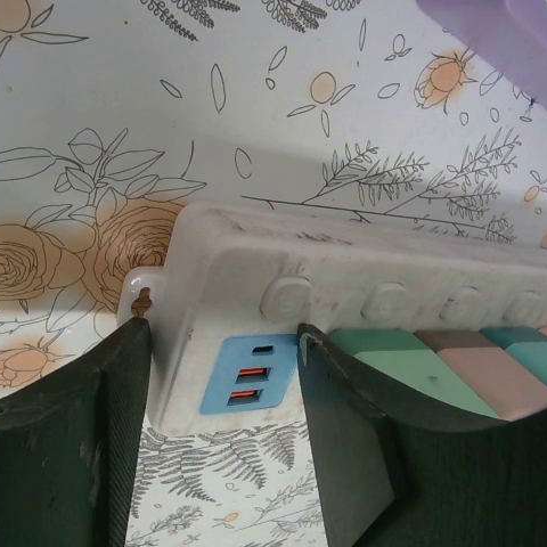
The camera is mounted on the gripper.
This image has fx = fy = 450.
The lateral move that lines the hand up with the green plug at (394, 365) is 5 cm right.
